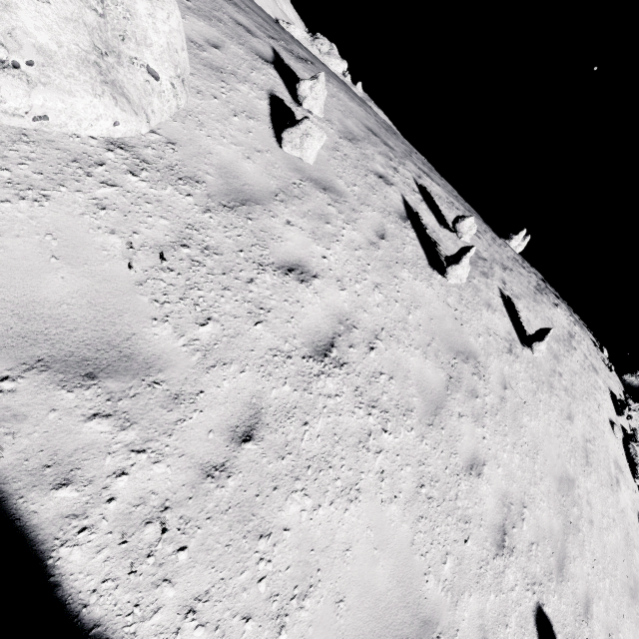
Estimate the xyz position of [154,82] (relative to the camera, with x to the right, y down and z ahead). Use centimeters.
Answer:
(-195, -279, 376)

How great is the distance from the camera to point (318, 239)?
4.75 m

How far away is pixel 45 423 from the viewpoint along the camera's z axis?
7.19 feet

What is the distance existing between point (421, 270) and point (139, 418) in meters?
5.52

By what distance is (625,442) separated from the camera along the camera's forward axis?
13.5 metres

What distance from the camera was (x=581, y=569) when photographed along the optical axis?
20.7 feet

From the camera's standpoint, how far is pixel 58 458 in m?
2.17

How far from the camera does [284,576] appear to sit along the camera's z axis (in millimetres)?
2764

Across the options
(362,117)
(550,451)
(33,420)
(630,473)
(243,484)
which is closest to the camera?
(33,420)

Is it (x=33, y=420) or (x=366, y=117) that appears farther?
(x=366, y=117)

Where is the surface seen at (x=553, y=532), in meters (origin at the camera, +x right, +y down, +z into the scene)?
(4.39, 3.99, 5.98)

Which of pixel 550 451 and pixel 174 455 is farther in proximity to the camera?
pixel 550 451

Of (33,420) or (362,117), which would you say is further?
(362,117)

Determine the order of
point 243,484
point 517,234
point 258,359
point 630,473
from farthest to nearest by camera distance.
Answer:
point 517,234, point 630,473, point 258,359, point 243,484

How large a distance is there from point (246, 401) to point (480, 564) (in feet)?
13.4

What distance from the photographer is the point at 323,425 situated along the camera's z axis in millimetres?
3578

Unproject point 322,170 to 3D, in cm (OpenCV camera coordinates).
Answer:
(6, -262, 561)

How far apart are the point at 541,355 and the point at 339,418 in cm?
728

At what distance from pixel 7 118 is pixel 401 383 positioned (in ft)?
16.7

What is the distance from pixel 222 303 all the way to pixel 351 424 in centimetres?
207

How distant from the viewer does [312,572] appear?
2924 millimetres

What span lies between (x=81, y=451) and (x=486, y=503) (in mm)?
5381

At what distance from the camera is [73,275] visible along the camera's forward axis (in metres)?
2.63
